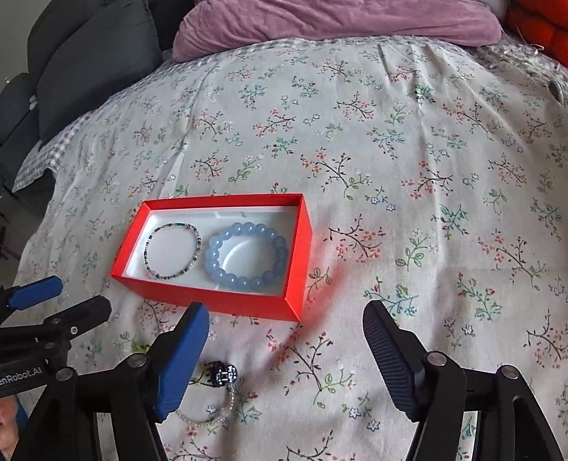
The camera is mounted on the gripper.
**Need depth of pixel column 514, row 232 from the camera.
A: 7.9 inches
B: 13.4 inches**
A: 7.9 inches

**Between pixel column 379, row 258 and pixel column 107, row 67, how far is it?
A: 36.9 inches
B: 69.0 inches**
A: 36.9 inches

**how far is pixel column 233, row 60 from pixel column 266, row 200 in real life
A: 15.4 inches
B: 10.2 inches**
A: 15.4 inches

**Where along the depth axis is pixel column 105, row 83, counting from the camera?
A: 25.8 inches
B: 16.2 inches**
A: 25.8 inches

